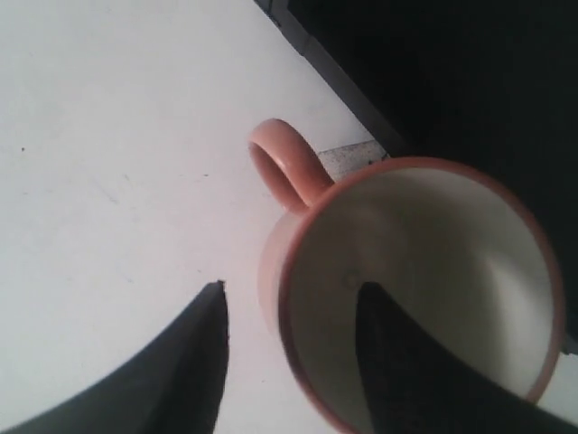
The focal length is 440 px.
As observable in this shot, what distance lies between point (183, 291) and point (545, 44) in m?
0.224

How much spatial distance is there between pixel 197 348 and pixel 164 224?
5.35 inches

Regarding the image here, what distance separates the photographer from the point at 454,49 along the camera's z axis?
0.760 feet

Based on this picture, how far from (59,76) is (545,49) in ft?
0.815

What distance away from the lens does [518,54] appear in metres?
0.234

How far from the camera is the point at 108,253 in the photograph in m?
0.208

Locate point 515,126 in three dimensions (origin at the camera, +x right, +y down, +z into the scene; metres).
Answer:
(0.116, -0.036, 0.228)

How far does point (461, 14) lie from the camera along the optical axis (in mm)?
236

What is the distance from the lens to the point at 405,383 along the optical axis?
7.7cm

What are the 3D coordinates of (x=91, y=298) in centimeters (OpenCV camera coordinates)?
(-8.9, 4.6, 20.4)

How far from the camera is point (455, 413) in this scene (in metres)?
0.063

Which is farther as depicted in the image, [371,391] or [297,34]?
[297,34]

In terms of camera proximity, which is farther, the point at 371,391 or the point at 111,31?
the point at 111,31

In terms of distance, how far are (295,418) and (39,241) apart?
0.143 m

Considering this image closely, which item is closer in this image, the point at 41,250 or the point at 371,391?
the point at 371,391

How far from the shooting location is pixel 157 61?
22.6 centimetres

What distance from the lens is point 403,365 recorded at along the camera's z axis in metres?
0.078

